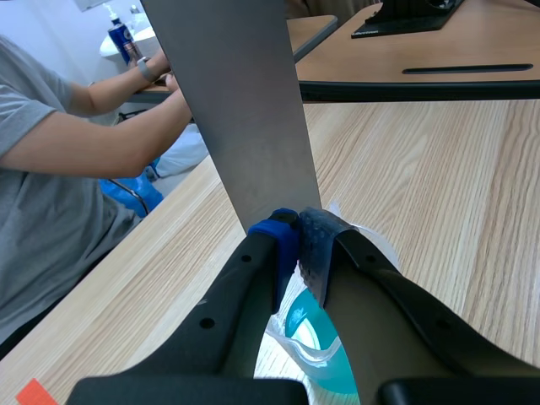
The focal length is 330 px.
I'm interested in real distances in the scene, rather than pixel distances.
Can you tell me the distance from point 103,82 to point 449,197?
936mm

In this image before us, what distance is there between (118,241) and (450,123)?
62.6 centimetres

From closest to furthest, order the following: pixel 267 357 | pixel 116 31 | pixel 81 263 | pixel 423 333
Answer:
pixel 423 333 < pixel 267 357 < pixel 81 263 < pixel 116 31

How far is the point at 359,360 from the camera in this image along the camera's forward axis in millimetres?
91

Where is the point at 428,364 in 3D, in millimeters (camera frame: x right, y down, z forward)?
(29, 30, 62)

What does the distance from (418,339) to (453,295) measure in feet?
0.743

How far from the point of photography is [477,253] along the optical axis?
277 mm

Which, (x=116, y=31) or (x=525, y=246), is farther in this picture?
(x=116, y=31)

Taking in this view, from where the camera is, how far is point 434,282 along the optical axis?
0.269 m

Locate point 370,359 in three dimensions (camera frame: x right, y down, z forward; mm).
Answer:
(25, 39, 85)

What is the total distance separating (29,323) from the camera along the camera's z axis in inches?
22.28

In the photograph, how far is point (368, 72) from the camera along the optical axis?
1.953 feet

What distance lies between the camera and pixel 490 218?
298mm

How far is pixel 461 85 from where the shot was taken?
0.469m

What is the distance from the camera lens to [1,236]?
21.35 inches

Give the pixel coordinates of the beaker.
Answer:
[316,355]

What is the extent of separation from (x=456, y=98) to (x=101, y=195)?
68.8 cm

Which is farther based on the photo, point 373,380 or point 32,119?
point 32,119

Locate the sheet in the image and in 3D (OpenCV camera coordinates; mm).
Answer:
(237, 102), at (-12, -38, 117)
